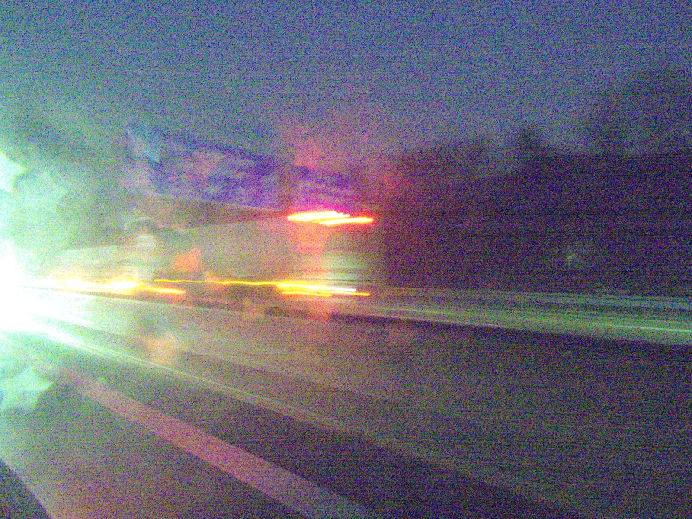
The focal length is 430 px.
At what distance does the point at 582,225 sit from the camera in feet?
107

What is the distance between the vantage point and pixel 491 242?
1402 inches

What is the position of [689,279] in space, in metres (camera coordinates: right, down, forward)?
(18.81, 1.05, 23.75)

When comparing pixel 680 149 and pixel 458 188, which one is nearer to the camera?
pixel 680 149

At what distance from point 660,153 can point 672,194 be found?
479cm

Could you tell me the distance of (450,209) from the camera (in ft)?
139

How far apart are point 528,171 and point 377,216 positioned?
28.0 metres

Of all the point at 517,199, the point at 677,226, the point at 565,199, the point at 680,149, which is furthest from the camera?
the point at 517,199

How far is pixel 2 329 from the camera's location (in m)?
10.3

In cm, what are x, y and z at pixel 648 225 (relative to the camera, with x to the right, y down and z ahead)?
(2054, -222, 2940)

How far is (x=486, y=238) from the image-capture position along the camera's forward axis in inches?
1452

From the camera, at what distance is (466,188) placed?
44830 millimetres

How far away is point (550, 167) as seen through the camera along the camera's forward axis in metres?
38.4

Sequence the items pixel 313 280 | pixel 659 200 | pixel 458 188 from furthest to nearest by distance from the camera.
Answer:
pixel 458 188 → pixel 659 200 → pixel 313 280

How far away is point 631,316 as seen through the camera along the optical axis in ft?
70.3

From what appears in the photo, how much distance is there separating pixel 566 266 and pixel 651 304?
820cm

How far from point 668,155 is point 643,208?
19.4ft

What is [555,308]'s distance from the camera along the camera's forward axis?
24.1 m

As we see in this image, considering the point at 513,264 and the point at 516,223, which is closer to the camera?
the point at 513,264

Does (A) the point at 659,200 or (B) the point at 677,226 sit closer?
(B) the point at 677,226

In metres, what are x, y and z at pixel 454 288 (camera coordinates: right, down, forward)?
(8.04, 2.10, 32.08)

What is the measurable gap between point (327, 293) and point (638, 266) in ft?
70.5

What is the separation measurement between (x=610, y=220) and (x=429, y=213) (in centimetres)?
1907
